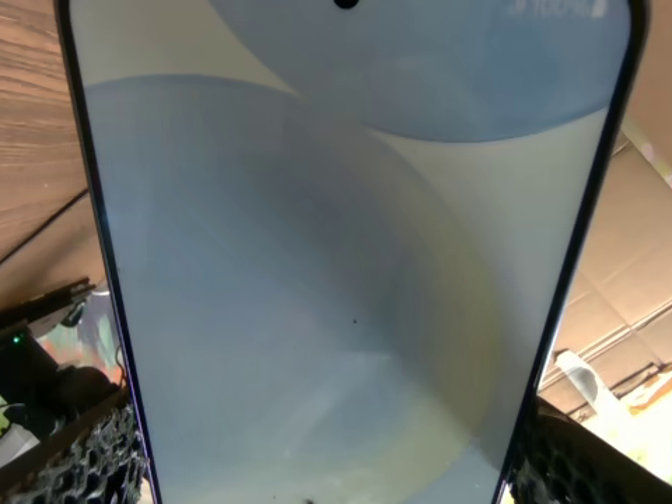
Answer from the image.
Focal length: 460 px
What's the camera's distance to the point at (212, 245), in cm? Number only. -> 6.9
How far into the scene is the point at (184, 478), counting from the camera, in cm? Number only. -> 8.9
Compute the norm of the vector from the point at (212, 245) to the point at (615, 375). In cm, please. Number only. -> 106.0
